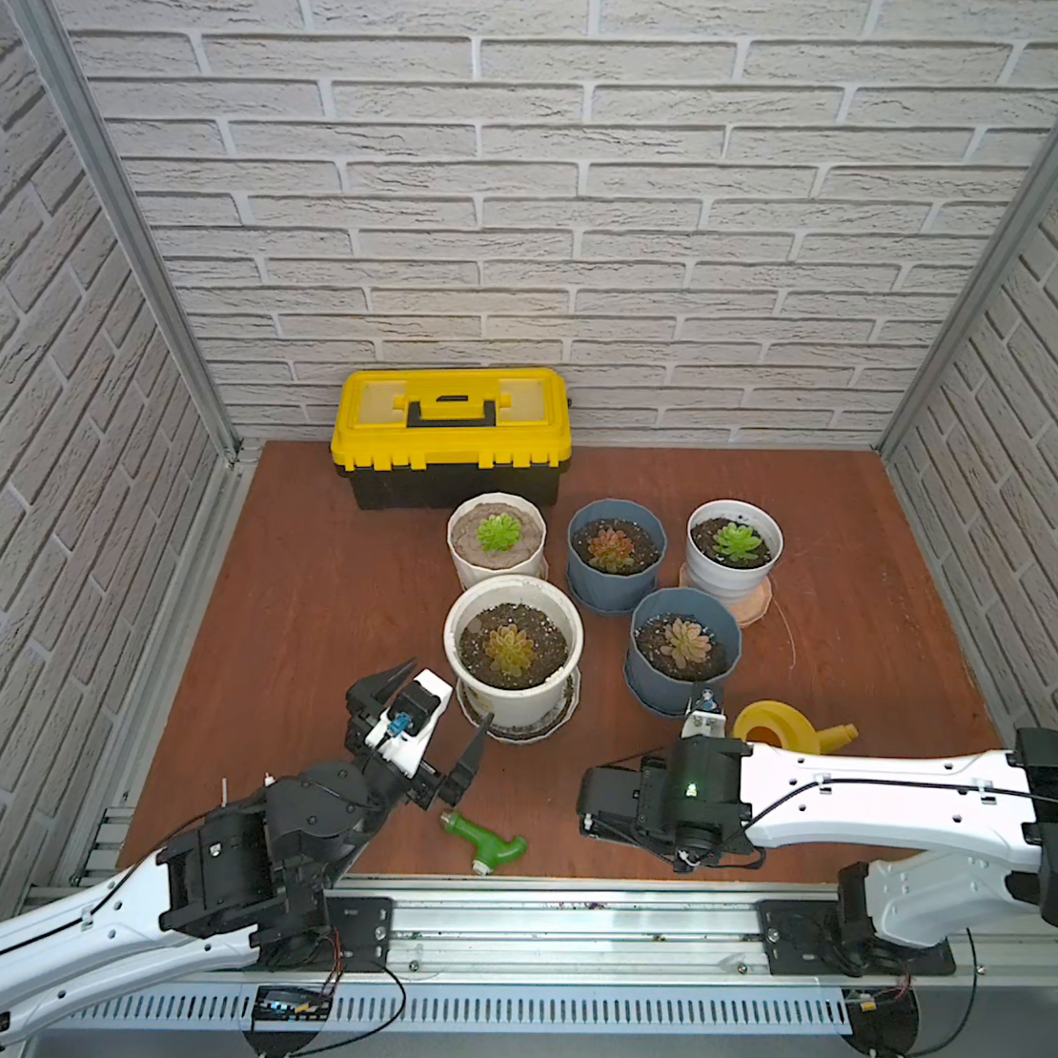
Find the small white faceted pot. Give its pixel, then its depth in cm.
(489, 535), 94.9 cm
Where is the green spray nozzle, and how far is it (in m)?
(491, 852), 0.797 m
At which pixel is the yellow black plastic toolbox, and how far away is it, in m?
(429, 447), 1.018 m
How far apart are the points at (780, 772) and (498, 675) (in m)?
0.41
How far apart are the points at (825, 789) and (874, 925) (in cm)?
25.4
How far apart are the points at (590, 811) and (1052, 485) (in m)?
0.74
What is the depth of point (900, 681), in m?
0.95
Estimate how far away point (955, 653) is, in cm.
98.0
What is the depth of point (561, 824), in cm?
83.6
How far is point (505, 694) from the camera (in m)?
0.78
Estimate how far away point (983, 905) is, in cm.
51.8
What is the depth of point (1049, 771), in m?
0.43
